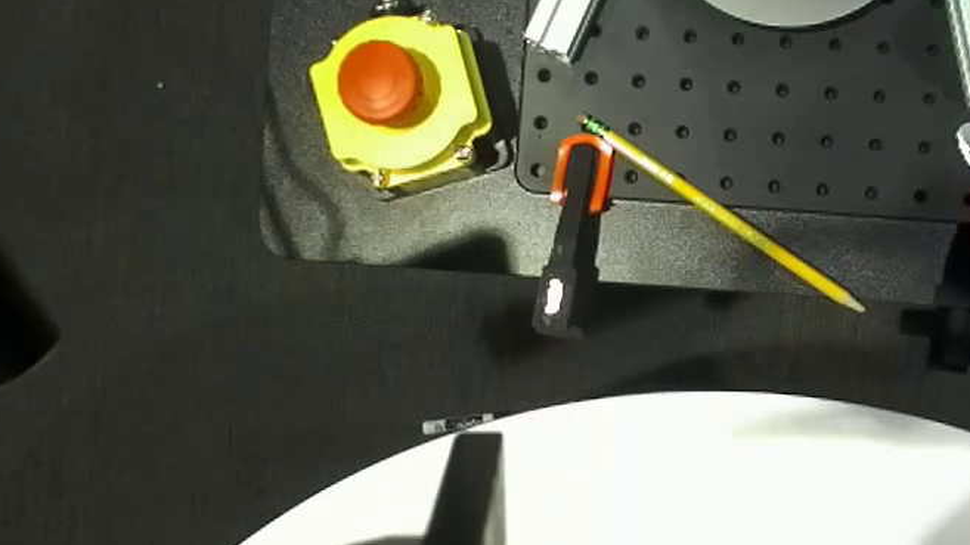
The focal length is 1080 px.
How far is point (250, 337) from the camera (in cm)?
145.3
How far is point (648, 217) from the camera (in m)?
0.59
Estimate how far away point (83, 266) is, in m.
1.48
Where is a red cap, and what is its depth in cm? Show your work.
Pixel: (377, 81)
Endpoints: (338, 82), (421, 82)
Apparent size = 421 - 338 = 83 px
Physical size ≈ 4.3 cm
Depth = focal length * physical size / apparent size = 1080 * 4.3 / 83 = 56.0 cm
